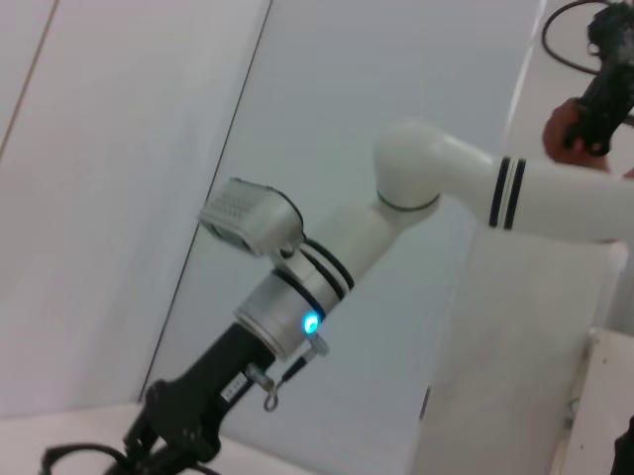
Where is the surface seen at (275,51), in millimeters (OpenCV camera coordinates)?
(-54, -294, 942)

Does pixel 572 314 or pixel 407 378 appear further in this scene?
pixel 572 314

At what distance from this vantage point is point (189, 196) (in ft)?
2.88

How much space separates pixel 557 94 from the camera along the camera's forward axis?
75.19 inches

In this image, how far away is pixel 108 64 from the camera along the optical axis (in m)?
0.64

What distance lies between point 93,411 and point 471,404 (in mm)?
1284

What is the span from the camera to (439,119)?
2.857 feet

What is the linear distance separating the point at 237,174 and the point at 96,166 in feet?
0.93

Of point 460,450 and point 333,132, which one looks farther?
point 460,450

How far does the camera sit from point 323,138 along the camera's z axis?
2.958ft

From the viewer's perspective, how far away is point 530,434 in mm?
1750

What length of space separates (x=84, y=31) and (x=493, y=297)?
4.929 ft

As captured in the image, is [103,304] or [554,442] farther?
[554,442]

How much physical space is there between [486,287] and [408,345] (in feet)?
3.57

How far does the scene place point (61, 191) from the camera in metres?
0.63

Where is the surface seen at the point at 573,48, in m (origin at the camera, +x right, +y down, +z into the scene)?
(0.826, -0.605, 1.920)

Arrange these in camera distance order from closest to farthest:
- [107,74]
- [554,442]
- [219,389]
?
[219,389] < [107,74] < [554,442]

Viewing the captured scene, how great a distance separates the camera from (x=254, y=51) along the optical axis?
94.6 centimetres

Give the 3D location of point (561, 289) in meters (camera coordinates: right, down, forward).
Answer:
(0.745, 0.146, 1.808)

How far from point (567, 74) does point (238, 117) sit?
4.523 feet

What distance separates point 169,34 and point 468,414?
1442 mm

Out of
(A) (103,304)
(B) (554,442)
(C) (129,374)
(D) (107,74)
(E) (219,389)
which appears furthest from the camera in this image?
(B) (554,442)

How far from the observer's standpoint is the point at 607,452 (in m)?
1.59
